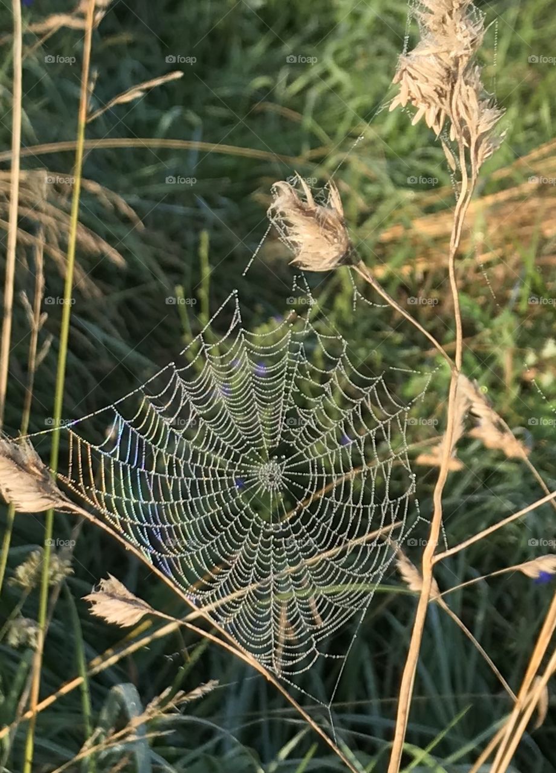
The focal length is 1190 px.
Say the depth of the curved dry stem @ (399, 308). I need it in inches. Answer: 22.9 inches.
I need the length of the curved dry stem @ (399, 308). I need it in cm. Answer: 7.0 centimetres.
